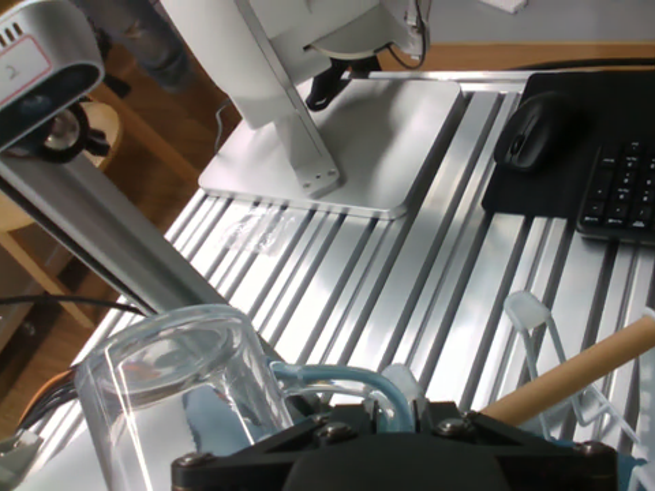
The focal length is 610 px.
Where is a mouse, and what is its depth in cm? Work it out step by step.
Location: (535, 137)
Endpoints: (503, 166), (572, 98)
Size in pixels = √((572 - 503)² + (166 - 98)²) = 97 px
True size ≈ 9.8 cm
Distance = focal length · true size / size in pixels = 610 · 9.8 / 97 = 61.6 cm
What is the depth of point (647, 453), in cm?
42.1
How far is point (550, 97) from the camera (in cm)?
62.0
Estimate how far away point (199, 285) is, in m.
0.353
